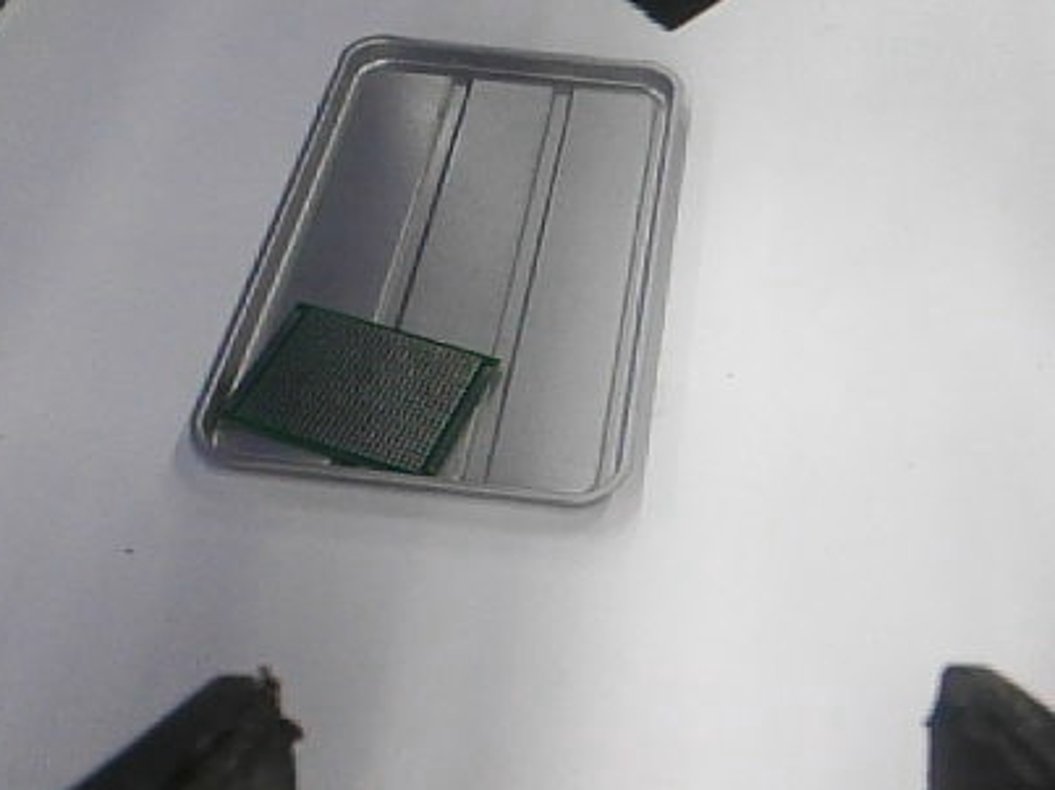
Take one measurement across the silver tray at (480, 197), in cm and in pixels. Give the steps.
Actual size ≈ 14.9 cm
Edges: (263, 246), (661, 290)
Size in pixels = √((661 − 263)² + (290 − 246)²) = 400 px
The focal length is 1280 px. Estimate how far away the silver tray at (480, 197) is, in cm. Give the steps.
Distance = focal length × actual size ÷ size in pixels = 1280 × 14.9 ÷ 400 = 47.7 cm
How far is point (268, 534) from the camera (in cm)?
41.0
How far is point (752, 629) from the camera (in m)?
0.393
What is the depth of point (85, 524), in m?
0.410
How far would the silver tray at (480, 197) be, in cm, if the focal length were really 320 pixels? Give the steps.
Distance = focal length × actual size ÷ size in pixels = 320 × 14.9 ÷ 400 = 11.9 cm
